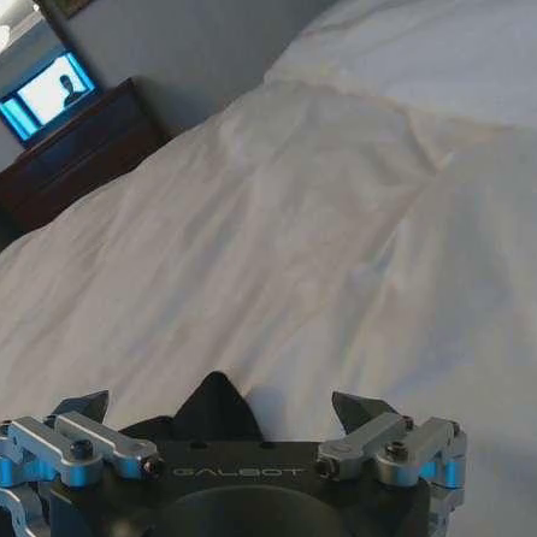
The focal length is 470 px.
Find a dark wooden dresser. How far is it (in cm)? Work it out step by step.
Position in the image: (114, 133)
Opposite edges: (7, 213), (147, 109)
Span in pixels = √((147 - 7)² + (213 - 109)²) = 174 px
Actual span ≈ 111.6 cm
Distance = focal length · actual span / span in pixels = 470 · 111.6 / 174 = 301.4 cm
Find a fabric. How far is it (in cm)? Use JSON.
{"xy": [366, 243], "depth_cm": 36.3}
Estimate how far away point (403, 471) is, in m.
0.123
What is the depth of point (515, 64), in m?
0.396
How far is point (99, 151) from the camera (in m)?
2.904
